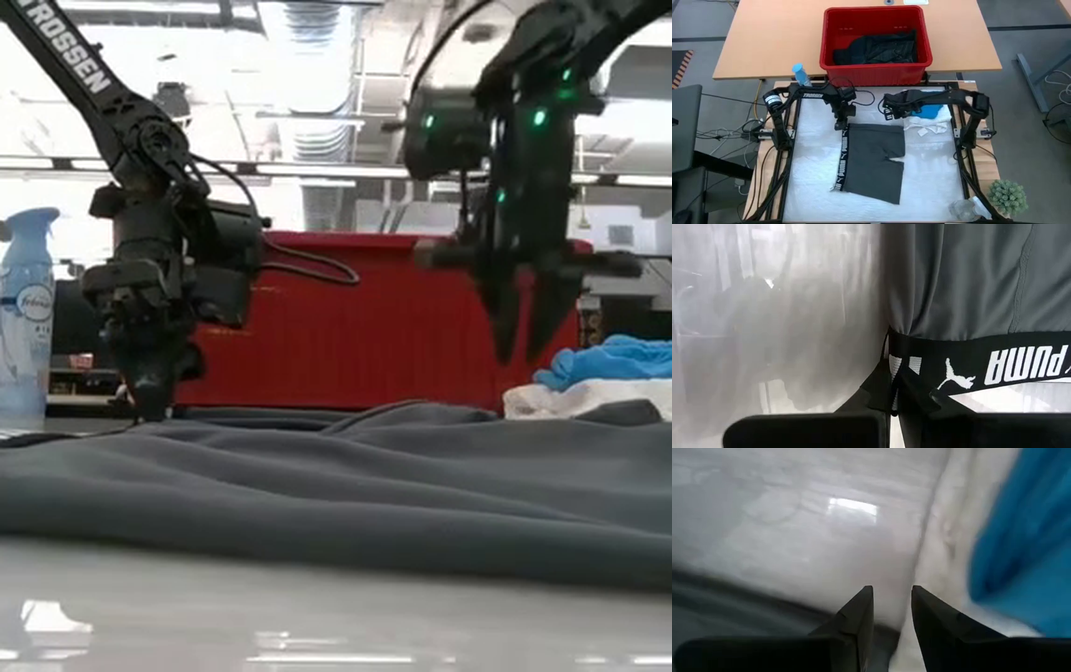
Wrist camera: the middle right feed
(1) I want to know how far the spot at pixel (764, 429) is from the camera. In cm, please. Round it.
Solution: 4
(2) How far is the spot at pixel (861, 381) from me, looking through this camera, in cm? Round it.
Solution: 12
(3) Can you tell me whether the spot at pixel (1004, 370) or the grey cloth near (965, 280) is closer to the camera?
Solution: grey cloth near (965, 280)
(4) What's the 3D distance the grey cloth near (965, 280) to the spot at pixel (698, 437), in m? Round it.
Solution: 0.17
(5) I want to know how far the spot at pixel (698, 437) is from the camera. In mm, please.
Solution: 98
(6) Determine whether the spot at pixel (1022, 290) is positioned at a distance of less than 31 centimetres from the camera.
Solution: Yes.
